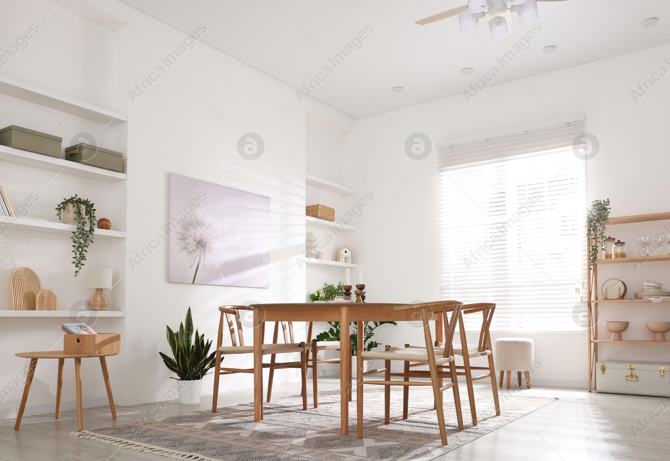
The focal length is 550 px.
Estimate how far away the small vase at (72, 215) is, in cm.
411.3
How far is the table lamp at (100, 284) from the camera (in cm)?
415.6
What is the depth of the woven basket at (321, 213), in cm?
674.6
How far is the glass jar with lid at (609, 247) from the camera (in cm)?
539.8
